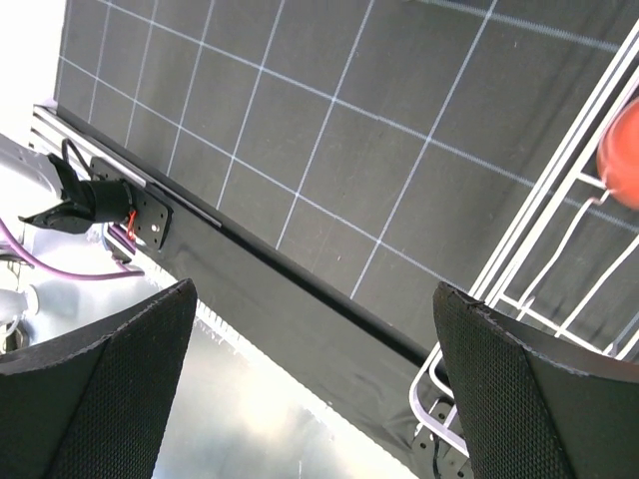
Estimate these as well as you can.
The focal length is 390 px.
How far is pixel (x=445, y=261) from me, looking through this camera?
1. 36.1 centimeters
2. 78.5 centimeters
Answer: 1
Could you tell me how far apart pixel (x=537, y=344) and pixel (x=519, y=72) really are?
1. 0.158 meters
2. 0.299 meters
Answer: 2
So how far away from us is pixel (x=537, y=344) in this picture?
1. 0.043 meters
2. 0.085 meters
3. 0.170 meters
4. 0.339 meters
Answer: 2
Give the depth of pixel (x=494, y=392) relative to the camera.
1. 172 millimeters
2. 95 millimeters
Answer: 2
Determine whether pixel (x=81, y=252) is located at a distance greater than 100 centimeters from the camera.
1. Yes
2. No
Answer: 2
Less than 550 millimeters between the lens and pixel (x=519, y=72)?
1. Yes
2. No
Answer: 1
